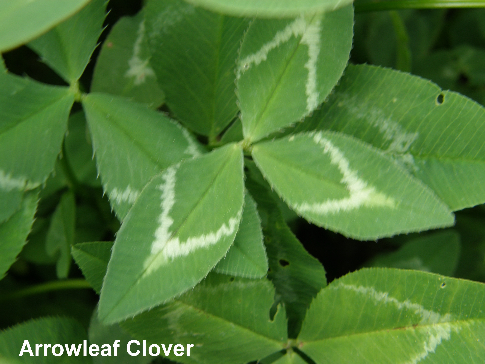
What's the distance to the green leaflet seen at (348, 186) from the camera position (inches)? Leave out the unit.
=> 5.0
What is the depth value of the dark green leaf seen at (175, 233) (inches)? Leave out the unit.
=> 4.9
If I'm looking through this camera, how far away is point (403, 99) (inches)? Leave out the unit.
=> 5.6
Find the depth of point (300, 59). In inches, please. Leave out the unit.
=> 5.3
Is point (299, 71) nearer than 4 inches to the camera or not? Answer yes or no.
=> no
How far does the camera sit from point (151, 273) (inches)? Leave out the unit.
=> 4.8
